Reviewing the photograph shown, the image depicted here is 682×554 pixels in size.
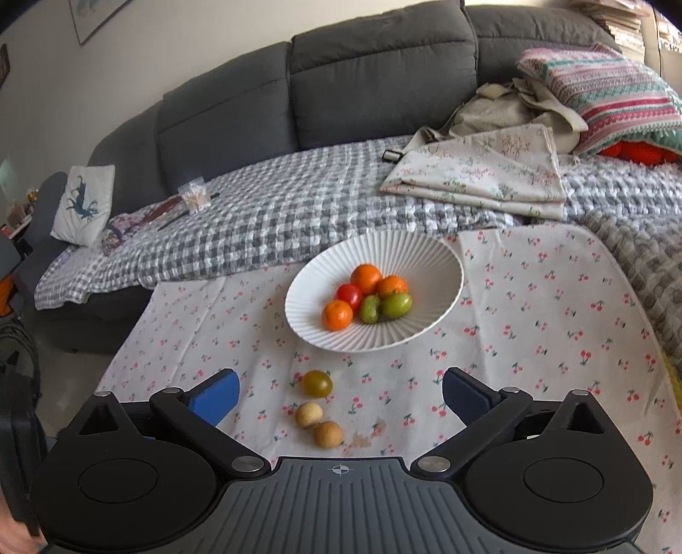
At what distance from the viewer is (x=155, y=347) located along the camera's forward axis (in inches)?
18.29

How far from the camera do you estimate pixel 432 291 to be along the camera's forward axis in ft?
1.178

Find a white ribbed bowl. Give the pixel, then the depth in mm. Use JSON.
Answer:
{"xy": [426, 256], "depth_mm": 400}

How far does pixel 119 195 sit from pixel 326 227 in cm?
115.6

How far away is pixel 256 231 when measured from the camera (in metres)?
0.549

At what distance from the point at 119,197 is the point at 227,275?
3.306 ft

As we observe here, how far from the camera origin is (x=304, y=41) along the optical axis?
32.30 inches

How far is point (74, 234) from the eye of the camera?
105.8 centimetres

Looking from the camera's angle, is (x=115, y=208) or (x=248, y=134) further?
(x=115, y=208)

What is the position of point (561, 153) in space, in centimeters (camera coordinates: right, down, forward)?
(41.3, -26.7, 44.8)

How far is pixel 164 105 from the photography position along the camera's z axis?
1.008 m

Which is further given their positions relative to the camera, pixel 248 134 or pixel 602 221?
pixel 248 134

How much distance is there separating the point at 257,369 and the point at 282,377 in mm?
41

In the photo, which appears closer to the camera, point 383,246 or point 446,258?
point 446,258

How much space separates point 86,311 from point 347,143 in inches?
38.35

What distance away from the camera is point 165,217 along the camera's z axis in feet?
2.880

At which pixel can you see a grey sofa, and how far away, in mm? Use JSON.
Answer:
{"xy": [383, 64], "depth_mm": 735}

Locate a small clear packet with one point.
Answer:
(193, 198)

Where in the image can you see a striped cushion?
(605, 85)

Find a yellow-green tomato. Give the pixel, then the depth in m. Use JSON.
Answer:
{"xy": [317, 384], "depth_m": 0.313}

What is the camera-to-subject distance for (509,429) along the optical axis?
68 mm

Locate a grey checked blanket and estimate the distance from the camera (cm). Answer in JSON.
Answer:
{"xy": [276, 213], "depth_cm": 55.6}

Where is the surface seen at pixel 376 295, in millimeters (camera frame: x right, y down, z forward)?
(41, 1, 379)
